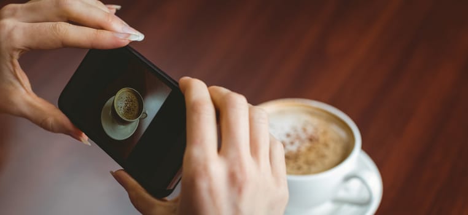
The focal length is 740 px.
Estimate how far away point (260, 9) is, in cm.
84.8
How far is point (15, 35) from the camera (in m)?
0.626
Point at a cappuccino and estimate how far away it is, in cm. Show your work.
Position in the image: (309, 137)
Edge pixels: (262, 106), (344, 159)
Size in pixels = √((344 − 262)² + (159 − 106)²) = 98 px
Actual size ≈ 8.9 cm
Distance from the camera = focal length × actual size / size in pixels = 740 × 8.9 / 98 = 67.2 cm
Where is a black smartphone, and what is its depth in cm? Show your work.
Position in the image: (129, 115)
Edge pixels: (86, 54), (177, 182)
Size in pixels = √((177 − 86)² + (182 − 54)²) = 157 px
Actual size ≈ 11.9 cm
Distance from the camera = focal length × actual size / size in pixels = 740 × 11.9 / 157 = 56.1 cm
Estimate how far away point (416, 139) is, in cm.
69.7
